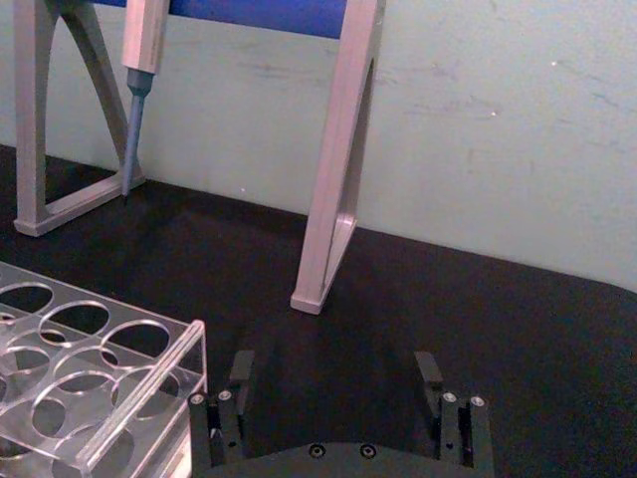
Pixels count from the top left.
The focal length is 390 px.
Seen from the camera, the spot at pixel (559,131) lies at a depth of 37.9 cm.
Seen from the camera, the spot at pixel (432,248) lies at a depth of 44.9 cm.
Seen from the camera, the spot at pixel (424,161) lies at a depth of 42.4 cm.
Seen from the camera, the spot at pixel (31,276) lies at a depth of 21.5 cm.
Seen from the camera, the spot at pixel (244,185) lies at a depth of 49.5 cm.
